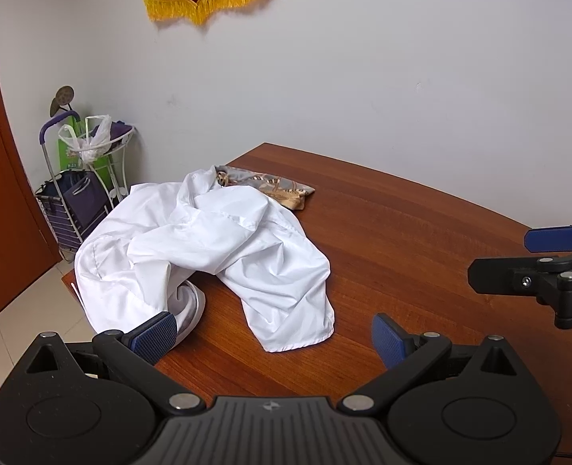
| depth at the spot at [108, 141] (inches) | 42.1 |
| which farther the spot at [159, 26] vs the spot at [90, 172] | spot at [90, 172] |
| depth margin the spot at [59, 155] over the spot at [171, 424] (inches) | 47.7 |
